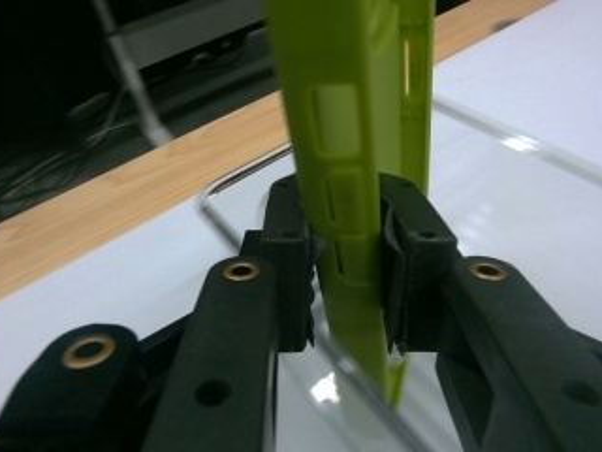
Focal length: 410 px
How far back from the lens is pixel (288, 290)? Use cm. 8.4
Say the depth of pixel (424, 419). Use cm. 14.6
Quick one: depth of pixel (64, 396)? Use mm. 54
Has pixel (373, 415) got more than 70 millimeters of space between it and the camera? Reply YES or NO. YES
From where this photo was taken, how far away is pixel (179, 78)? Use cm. 179.4
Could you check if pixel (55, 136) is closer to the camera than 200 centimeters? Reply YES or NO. YES
